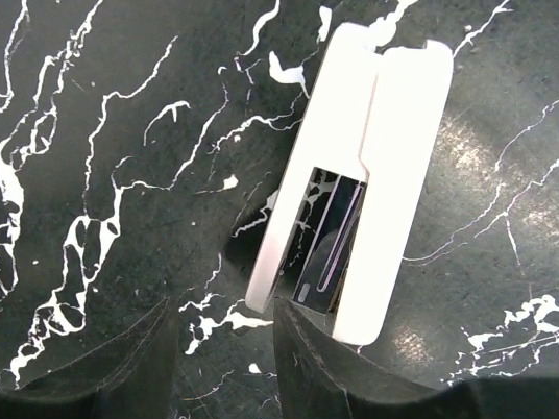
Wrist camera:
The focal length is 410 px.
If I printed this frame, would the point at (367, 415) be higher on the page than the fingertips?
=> No.
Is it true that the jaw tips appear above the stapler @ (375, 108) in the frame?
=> No.
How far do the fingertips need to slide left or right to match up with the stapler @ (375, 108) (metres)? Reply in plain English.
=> Should be 0.046 m to the right.
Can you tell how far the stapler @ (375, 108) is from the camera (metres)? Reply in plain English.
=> 0.123 m or so.
